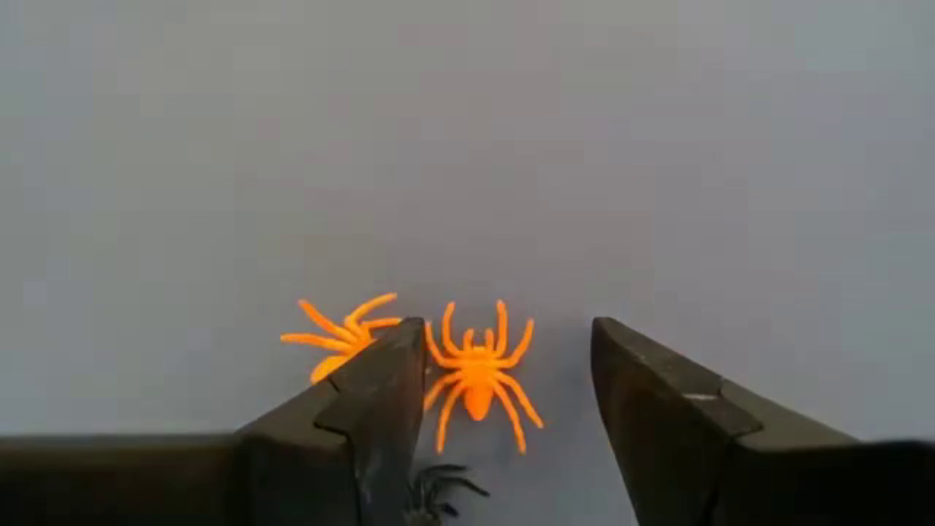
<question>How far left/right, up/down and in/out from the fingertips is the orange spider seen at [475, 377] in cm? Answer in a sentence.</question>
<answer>Travel 0.8 centimeters to the left, 0.9 centimeters down and 0.0 centimeters forward.</answer>
